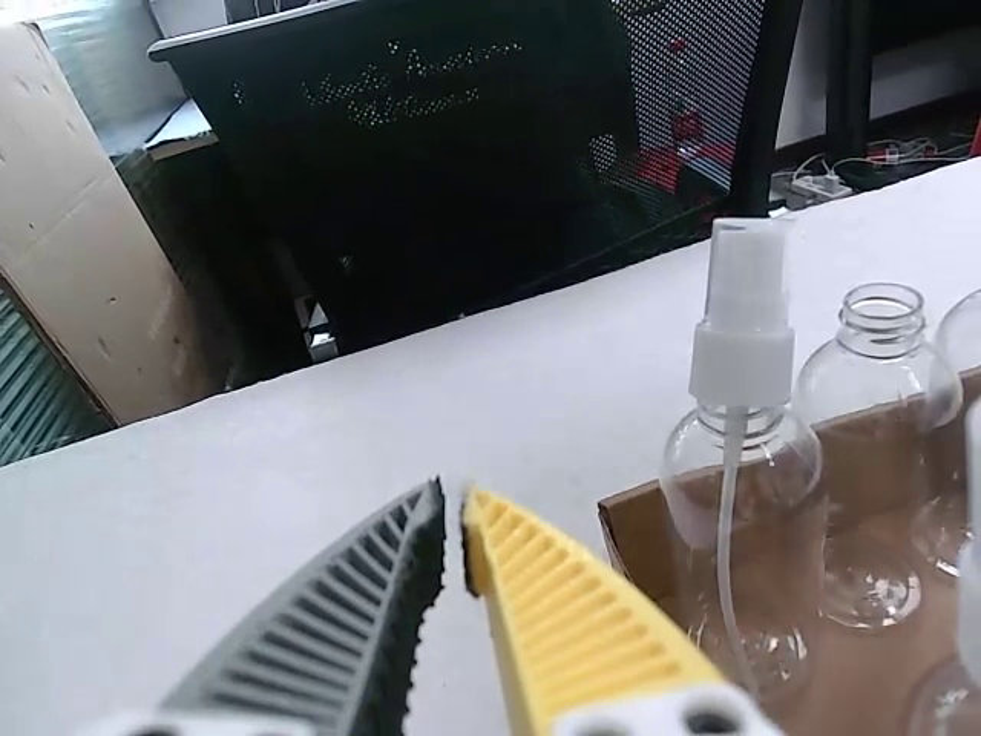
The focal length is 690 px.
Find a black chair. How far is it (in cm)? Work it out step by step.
Pixel: (460, 154)
Edge pixels: (250, 197), (751, 78)
Size in pixels = sqrt((751 - 250)**2 + (197 - 78)**2) = 515 px
Real size ~ 44.2 cm
Distance from the camera = focal length * real size / size in pixels = 690 * 44.2 / 515 = 59.2 cm
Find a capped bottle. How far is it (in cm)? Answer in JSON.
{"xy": [739, 462], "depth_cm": 17.5}
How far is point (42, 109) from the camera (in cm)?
113.7
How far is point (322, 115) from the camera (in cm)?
54.7
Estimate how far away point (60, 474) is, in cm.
44.6
